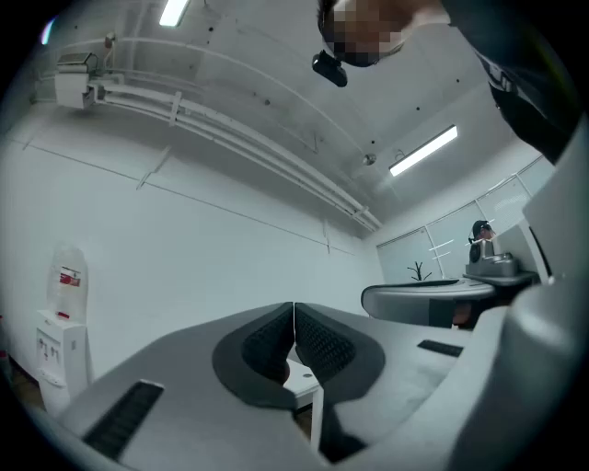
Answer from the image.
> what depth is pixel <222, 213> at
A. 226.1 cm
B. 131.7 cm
B
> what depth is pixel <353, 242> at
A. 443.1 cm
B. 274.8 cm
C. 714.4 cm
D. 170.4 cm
B
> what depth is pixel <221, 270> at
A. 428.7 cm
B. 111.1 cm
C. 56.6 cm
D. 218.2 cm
B
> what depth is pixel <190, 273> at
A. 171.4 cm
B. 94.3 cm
B
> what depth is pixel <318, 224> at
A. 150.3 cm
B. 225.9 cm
B
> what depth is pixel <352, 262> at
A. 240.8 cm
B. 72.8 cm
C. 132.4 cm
A
